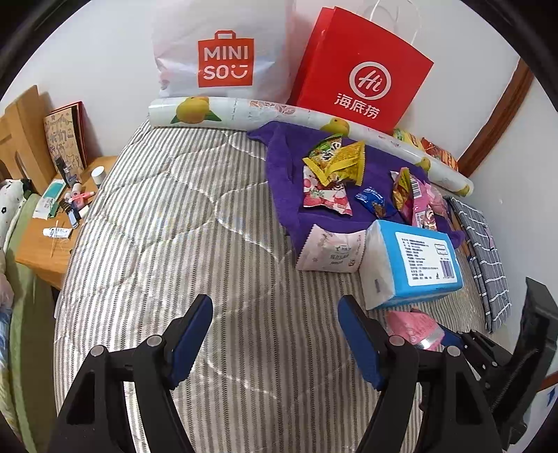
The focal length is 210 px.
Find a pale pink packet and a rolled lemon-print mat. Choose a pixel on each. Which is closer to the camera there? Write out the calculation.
Pale pink packet: at (331, 249), depth ≈ 21.2 cm
Rolled lemon-print mat: at (279, 112), depth ≈ 30.4 cm
Comparison: 21.2 < 30.4
Closer: pale pink packet
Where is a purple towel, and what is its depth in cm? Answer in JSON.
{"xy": [282, 174], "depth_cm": 24.6}
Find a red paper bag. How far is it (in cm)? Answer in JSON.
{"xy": [362, 77], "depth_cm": 28.0}
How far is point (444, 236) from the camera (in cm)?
24.4
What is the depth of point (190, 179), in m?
0.26
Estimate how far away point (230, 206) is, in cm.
25.4
